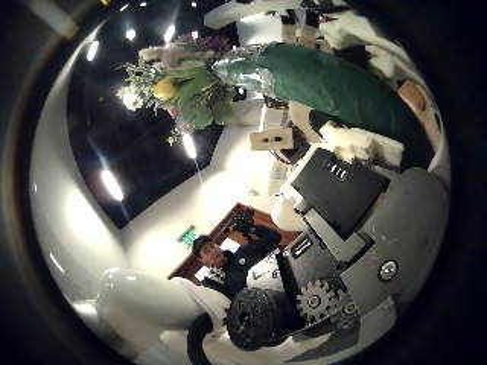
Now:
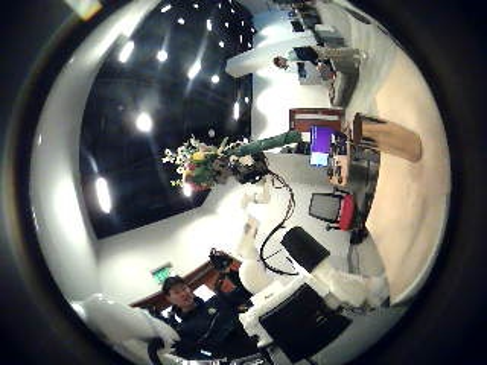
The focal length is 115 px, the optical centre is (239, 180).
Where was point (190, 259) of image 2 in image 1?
[211, 215]
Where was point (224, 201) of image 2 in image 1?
[231, 155]
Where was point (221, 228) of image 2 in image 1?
[233, 182]
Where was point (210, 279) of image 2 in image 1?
[233, 231]
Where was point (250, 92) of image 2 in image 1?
[236, 38]
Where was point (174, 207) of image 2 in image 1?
[182, 172]
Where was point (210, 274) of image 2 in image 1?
[232, 226]
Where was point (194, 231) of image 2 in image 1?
[208, 190]
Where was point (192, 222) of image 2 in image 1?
[204, 182]
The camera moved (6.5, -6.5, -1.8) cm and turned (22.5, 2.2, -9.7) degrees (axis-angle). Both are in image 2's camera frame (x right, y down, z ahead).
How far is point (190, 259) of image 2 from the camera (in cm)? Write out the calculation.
In image 1: (211, 215)
Lens distortion: too large to triangulate
Estimated depth: about 143.6 cm
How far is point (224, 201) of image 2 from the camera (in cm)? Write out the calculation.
In image 1: (231, 155)
Lens distortion: small
Corrected for the turn = (231, 155) rotated by (-22.5, -2.2, 9.7) degrees = (227, 199)
Shift in x = 227 - 224 = 3 px, too small to triangulate
Estimated depth: about 281.8 cm
